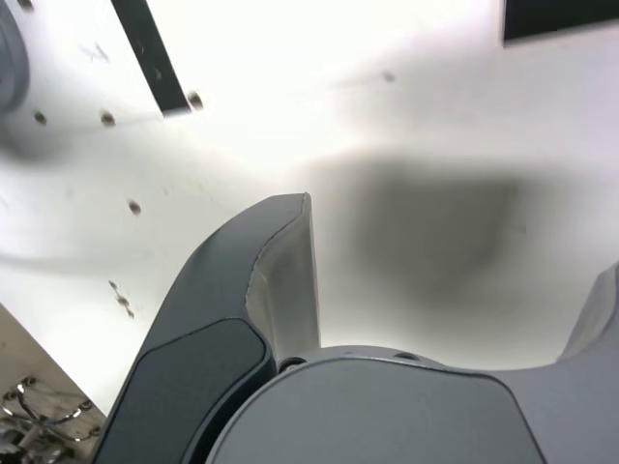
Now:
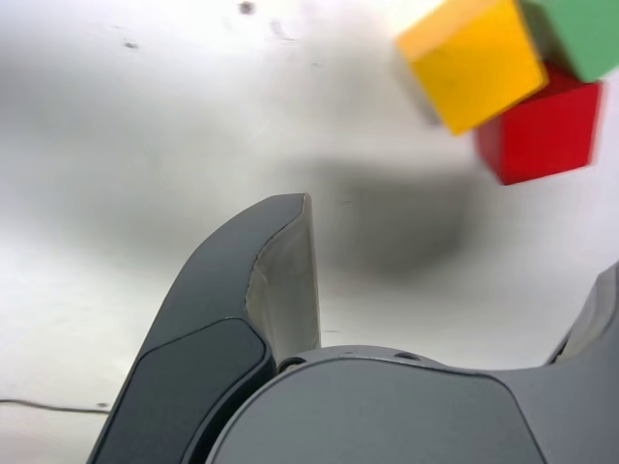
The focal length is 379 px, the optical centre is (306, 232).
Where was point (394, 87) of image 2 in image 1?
out of view
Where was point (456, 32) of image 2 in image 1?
out of view
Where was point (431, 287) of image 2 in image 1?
out of view
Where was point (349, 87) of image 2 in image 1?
out of view
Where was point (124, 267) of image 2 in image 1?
hidden
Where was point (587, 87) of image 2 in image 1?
out of view
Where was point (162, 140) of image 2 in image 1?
[517, 287]
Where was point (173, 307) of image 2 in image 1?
on the gripper
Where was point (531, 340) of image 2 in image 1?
out of view
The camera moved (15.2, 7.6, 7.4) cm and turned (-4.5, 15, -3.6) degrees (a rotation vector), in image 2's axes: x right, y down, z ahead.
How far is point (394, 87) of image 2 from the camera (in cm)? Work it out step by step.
In image 1: out of view, so can't triangulate
Depth by eye ≈ 19.2 cm
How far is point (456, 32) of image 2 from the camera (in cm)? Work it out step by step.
In image 1: out of view, so can't triangulate
Depth by eye ≈ 14.0 cm
